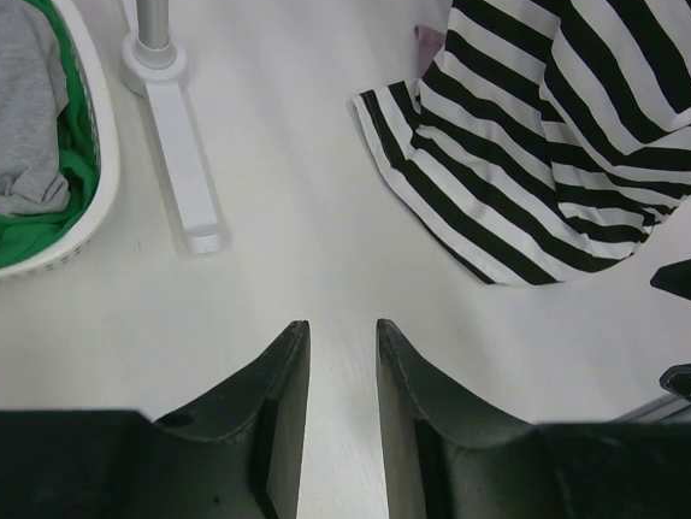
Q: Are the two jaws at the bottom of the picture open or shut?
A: The jaws are open, with a gap between them.
Q: Under 14 centimetres from the camera, the green garment at column 19, row 229? Reply YES or NO.
A: NO
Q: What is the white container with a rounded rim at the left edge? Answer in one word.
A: Basket
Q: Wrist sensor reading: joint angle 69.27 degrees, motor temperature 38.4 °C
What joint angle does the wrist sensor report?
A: The wrist sensor reports a joint angle of 69.27 degrees.
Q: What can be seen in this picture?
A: A dark gripper is above a white surface with a striped cloth, the white foot of a stand, and a white basket holding grey and green fabric.
